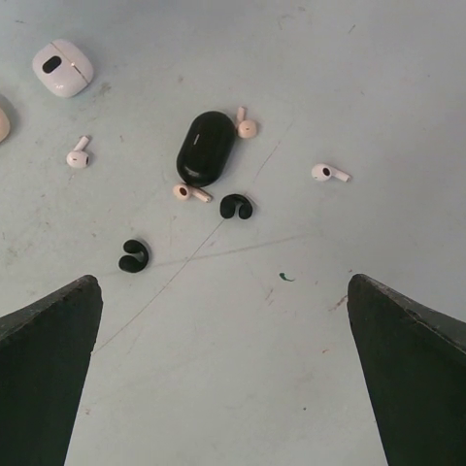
Best lateral move for the gripper to clear the black earbud at (236,199): left.
Horizontally, the white stemmed earbud at (79,157) falls on this side of the gripper in the photo: left
